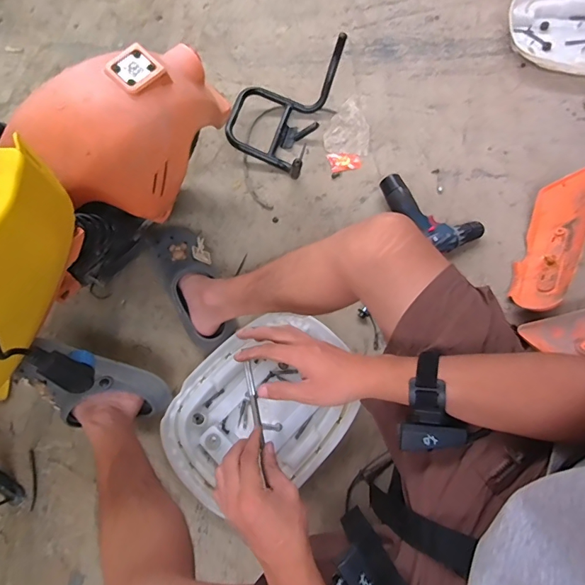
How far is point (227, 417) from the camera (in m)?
0.72
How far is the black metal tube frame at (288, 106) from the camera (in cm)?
92.0
